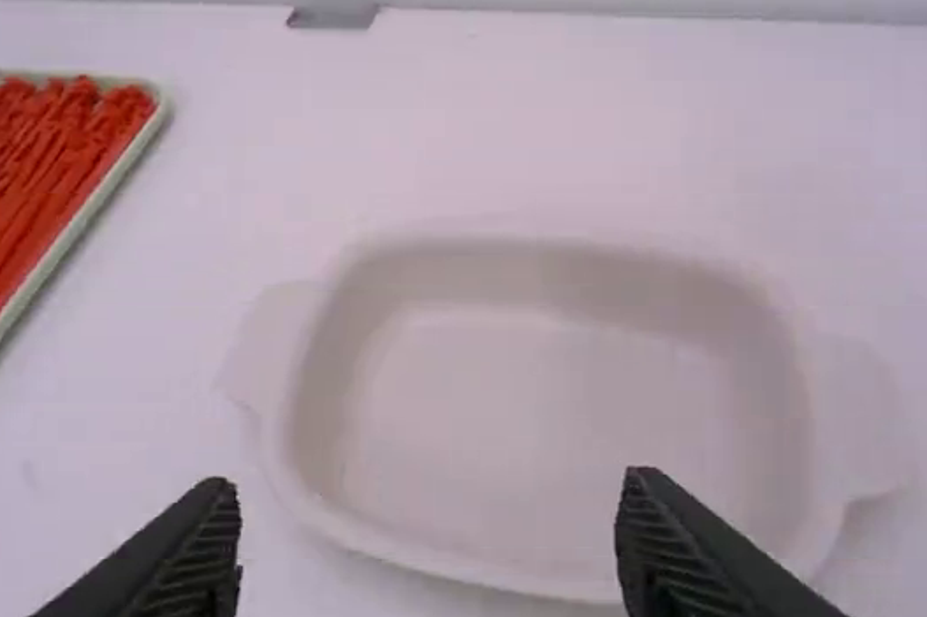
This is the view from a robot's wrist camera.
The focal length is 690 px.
The white shallow plastic dish @ (301,338): nearer than 8 centimetres to the end effector's fingertips? (Y/N) Answer: N.
